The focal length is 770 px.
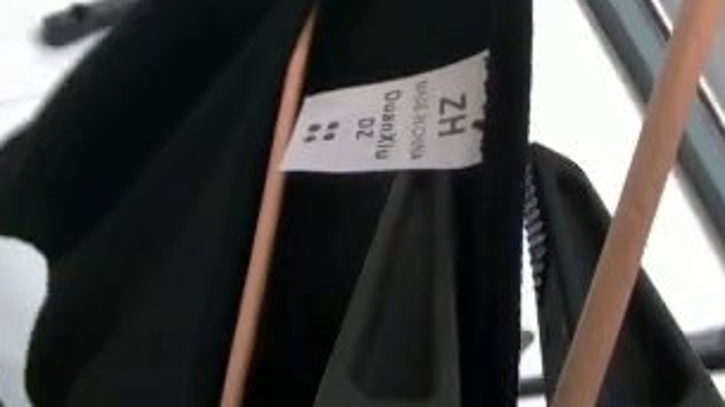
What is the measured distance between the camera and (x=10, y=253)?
101.4 cm

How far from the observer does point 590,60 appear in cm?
144.3

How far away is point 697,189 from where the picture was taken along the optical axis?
56.47 inches

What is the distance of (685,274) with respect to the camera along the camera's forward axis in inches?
54.70

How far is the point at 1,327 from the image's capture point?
3.217 feet

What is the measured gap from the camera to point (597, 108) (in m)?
1.420
